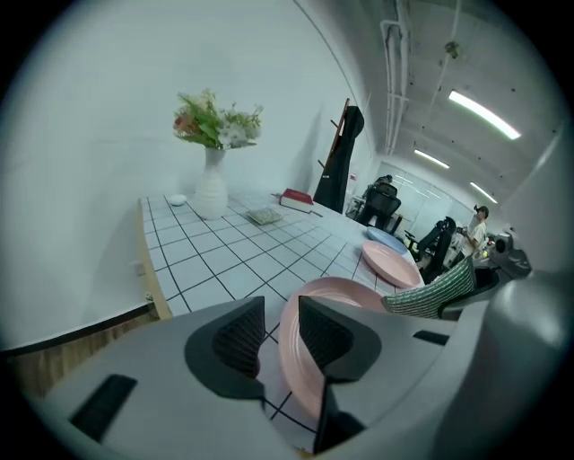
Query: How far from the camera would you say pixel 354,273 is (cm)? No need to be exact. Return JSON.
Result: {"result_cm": 33}
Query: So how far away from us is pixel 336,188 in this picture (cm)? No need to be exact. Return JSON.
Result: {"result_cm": 109}
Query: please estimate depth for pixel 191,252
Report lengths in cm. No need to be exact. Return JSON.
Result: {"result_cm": 25}
